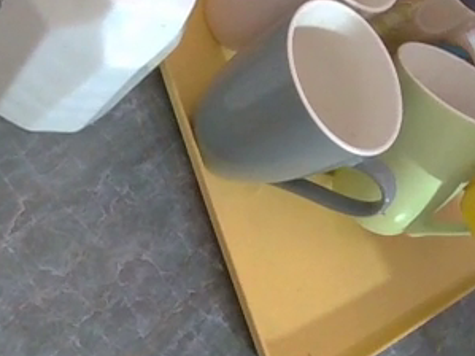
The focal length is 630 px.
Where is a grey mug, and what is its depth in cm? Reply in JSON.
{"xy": [289, 107], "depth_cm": 28.6}
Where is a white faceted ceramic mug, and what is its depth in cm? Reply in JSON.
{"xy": [80, 0], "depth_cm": 23.3}
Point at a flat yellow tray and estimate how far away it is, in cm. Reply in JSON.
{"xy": [345, 313], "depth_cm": 40.7}
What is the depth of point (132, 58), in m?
0.26
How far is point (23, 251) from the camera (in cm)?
29.6
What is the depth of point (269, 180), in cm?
34.5
